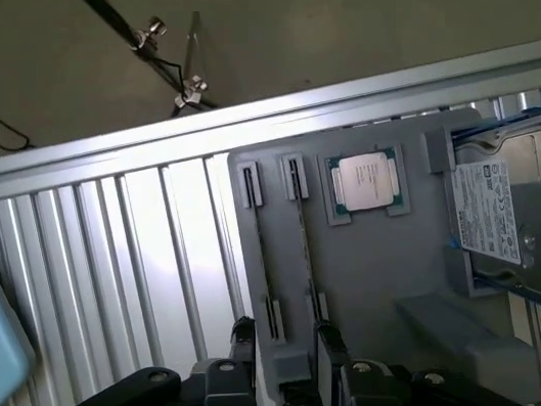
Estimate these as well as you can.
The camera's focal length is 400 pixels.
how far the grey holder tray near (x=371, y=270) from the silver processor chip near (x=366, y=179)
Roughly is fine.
3 inches

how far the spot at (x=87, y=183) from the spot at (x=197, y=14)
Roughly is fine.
41 inches

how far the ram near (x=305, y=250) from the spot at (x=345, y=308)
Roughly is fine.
2 inches

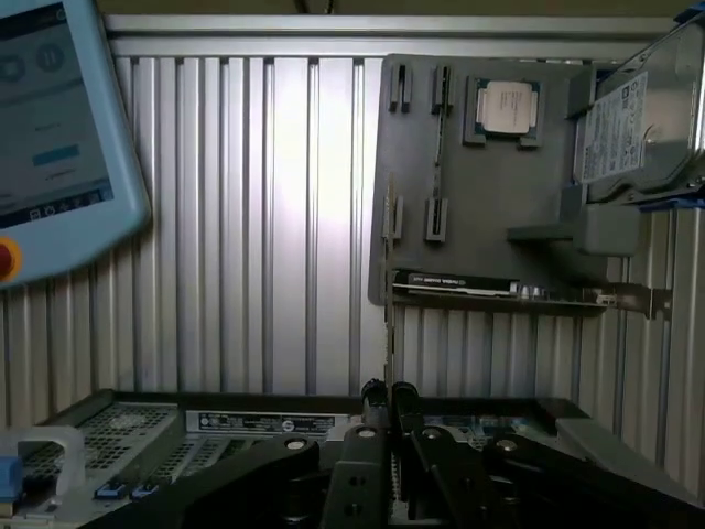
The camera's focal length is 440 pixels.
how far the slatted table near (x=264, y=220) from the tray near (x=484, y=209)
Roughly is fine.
7 inches

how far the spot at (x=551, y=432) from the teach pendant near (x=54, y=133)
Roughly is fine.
18 inches

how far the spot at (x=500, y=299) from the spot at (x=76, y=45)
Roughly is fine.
15 inches

